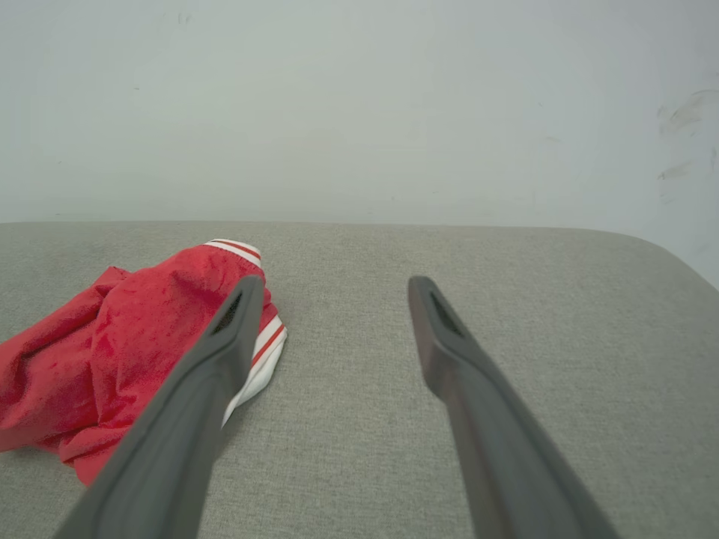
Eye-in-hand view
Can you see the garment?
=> Yes.
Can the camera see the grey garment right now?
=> No.
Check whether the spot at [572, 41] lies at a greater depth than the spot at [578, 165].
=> No.
